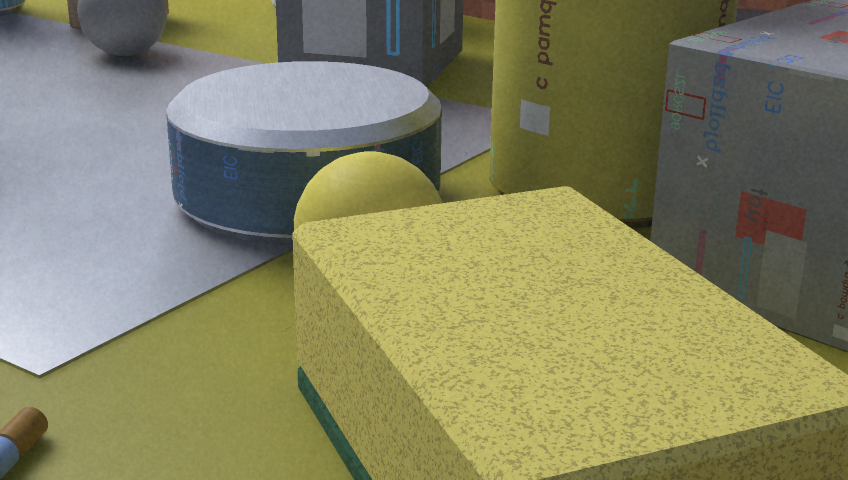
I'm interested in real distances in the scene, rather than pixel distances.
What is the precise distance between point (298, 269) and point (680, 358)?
0.291 ft

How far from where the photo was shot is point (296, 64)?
0.392 m

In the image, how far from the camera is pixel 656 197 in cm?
31.1

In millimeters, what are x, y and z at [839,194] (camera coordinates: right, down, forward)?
(98, -11, 274)

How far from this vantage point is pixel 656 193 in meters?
0.311

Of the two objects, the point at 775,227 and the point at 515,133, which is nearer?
the point at 775,227

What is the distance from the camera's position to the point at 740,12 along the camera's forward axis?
1.581ft

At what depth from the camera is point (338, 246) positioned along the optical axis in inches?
9.44

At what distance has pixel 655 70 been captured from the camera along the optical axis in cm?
33.3

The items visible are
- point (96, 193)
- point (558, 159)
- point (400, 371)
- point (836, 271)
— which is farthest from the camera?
point (96, 193)

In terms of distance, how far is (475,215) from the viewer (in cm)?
25.6

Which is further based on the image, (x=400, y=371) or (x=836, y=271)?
(x=836, y=271)

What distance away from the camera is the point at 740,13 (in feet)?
1.575

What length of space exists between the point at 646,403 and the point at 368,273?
66 mm

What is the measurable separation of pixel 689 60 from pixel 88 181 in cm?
20.3

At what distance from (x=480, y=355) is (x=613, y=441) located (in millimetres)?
32

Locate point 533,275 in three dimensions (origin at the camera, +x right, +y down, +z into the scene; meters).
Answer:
(0.021, 0.007, 0.228)

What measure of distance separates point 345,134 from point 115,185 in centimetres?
9.8

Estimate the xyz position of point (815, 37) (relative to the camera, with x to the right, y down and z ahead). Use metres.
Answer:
(0.101, -0.052, 0.300)

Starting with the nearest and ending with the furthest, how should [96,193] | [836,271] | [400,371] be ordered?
[400,371], [836,271], [96,193]

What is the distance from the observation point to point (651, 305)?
216mm

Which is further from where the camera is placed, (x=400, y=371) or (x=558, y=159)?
(x=558, y=159)

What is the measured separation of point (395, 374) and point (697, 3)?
0.589 ft
